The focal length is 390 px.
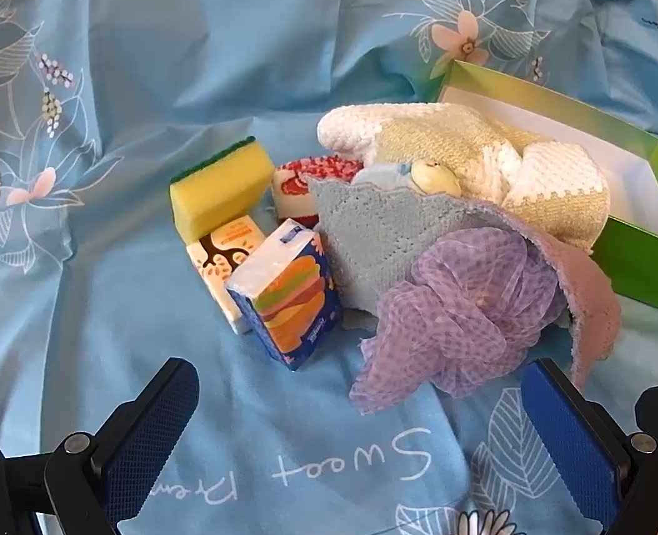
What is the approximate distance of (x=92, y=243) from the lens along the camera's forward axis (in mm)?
281

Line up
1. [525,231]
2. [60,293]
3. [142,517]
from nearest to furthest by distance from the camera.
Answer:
[525,231] → [142,517] → [60,293]

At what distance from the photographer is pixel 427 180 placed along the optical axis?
192 millimetres

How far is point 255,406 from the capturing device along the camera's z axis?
21.7 cm

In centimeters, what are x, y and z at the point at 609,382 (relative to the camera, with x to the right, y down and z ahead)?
(19.9, 8.6, 21.5)

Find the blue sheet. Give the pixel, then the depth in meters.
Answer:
(178, 71), 0.338 meters

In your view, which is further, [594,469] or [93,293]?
[93,293]

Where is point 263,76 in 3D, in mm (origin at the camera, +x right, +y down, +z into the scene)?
(-69, -190, 350)

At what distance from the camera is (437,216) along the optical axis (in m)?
0.158

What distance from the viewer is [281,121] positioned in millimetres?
359

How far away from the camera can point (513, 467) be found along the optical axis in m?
0.187

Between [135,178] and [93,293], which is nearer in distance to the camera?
[93,293]

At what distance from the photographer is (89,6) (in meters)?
0.263

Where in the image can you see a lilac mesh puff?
(465,309)

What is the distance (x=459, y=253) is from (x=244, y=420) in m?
0.153

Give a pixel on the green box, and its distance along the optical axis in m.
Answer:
(653,259), 0.219 m

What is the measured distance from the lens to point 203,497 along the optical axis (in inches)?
7.10

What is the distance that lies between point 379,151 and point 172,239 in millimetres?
177

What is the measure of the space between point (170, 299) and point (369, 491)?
0.183 meters

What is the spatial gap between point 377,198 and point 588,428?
0.423 feet
